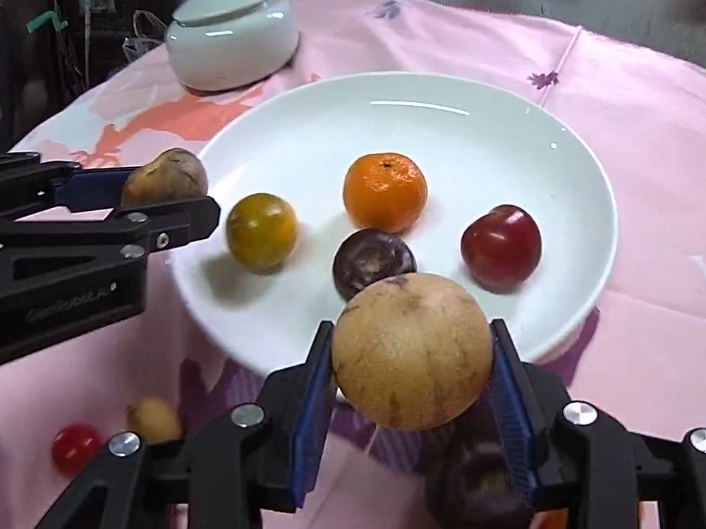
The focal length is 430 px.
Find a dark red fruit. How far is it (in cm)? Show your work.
Location: (501, 244)
Edge pixels: (469, 271), (537, 225)
Size in pixels = √((537 − 469)² + (271 − 225)²) = 82 px
Real size ≈ 3.9 cm
Distance = focal length × real size / size in pixels = 430 × 3.9 / 82 = 20.5 cm
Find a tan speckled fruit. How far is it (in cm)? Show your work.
Location: (411, 346)
Edge pixels: (335, 372), (489, 333)
Size in pixels = √((489 − 335)² + (372 − 333)²) = 159 px
Real size ≈ 3.8 cm
Distance = focal length × real size / size in pixels = 430 × 3.8 / 159 = 10.3 cm
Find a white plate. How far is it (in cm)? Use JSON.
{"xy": [485, 149], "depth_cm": 29.4}
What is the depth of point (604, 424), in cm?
6.8
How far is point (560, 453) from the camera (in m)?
0.068
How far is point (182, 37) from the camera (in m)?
0.339
